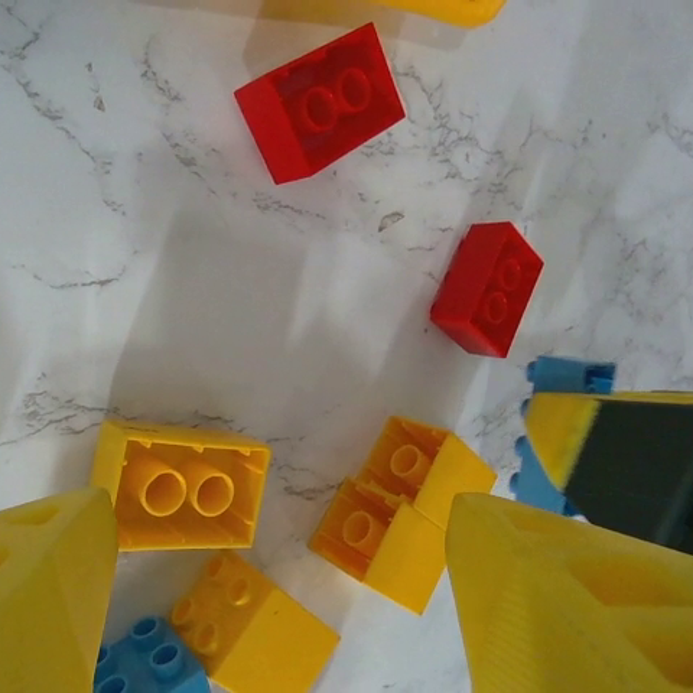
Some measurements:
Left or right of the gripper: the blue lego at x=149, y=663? left
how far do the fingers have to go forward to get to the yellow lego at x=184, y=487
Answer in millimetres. 51
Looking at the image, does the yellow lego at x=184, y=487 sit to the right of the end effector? No
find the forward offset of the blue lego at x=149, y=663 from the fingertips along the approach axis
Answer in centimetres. 2.5
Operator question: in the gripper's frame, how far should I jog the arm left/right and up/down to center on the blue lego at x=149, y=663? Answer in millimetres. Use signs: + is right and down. [-38, 85]
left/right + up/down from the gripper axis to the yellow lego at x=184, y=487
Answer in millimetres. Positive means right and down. [-28, 42]
